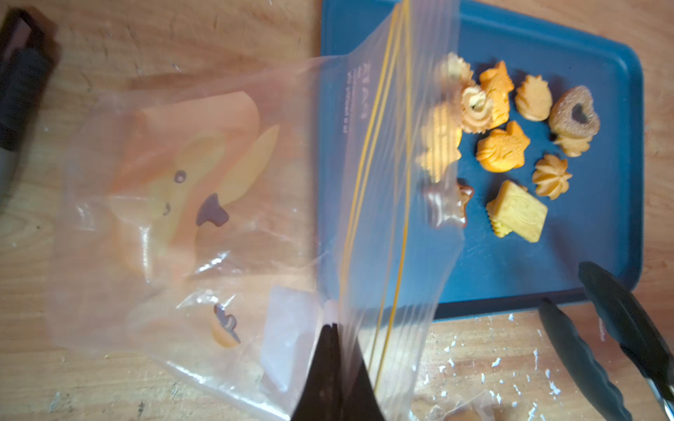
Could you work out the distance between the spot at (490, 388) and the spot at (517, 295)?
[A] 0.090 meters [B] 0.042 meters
[A] 0.090 meters
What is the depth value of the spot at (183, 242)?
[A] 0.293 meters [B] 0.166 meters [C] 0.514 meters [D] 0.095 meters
[B] 0.166 meters
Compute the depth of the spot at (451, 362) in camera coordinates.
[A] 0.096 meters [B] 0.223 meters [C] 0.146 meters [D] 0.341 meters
[B] 0.223 meters
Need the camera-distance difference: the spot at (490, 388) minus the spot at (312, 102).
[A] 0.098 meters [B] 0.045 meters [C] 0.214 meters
[B] 0.045 meters
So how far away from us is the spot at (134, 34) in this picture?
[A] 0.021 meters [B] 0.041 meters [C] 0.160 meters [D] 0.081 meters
[C] 0.160 meters
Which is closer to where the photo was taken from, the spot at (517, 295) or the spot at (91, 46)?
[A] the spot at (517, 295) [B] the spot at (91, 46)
[B] the spot at (91, 46)
